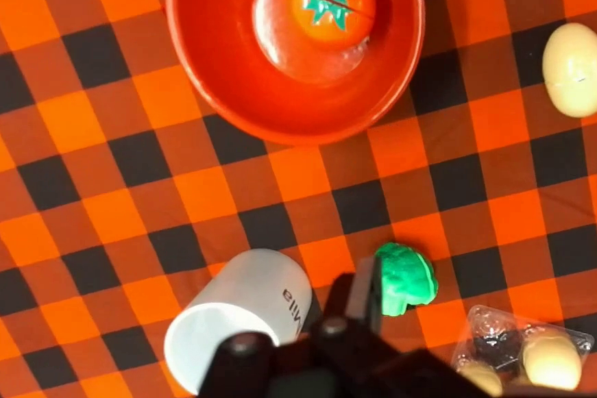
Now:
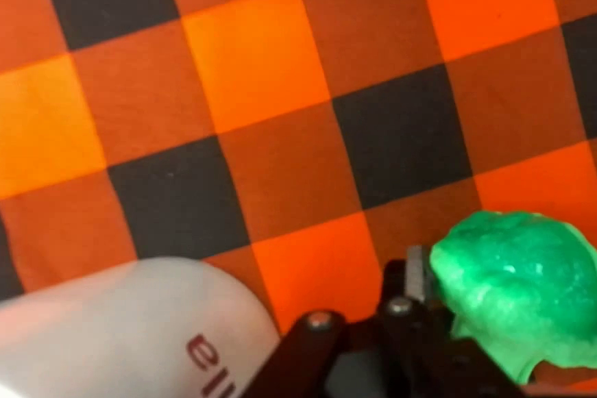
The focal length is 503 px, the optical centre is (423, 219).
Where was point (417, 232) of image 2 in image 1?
[366, 245]
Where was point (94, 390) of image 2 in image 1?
[266, 312]
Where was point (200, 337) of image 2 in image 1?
[286, 290]
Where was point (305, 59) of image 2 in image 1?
[320, 173]
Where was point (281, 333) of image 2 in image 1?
[311, 284]
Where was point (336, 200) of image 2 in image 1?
[333, 230]
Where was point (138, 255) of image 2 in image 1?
[251, 247]
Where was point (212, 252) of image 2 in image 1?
[282, 247]
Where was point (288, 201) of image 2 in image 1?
[313, 229]
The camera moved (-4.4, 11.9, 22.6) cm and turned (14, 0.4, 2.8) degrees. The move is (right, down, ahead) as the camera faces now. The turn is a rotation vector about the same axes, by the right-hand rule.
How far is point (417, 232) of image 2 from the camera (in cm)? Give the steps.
Same point in image 1: (366, 245)
Lens distortion: small
Corrected for the turn = (366, 245) rotated by (-14, -0.4, -2.8) degrees = (364, 375)
Disparity in y = 375 − 232 = 143 px
Pixels from centre = 375 − 219 = 156 px
Depth = (focal length × move down − pixels from centre × move ahead) / disparity = (503 × 11.9 − 156 × 22.6) / 143 = (5985.7 − 3525.6) / 143 = 2460.1 / 143 = 17.2 cm
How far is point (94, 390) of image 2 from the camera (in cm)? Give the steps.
Same point in image 1: (266, 312)
Lens distortion: small
Corrected for the turn = (266, 312) rotated by (-14, -0.4, -2.8) degrees = (257, 457)
Disparity in x = 257 − 94 = 163 px
Pixels from centre = 257 − 423 = -166 px
Depth = (focal length × move right − pixels from centre × move ahead) / disparity = (503 × (-4.4) − (-166) × 22.6) / 163 = (-2213.2 − (-3751.6)) / 163 = 1538.4 / 163 = 9.4 cm
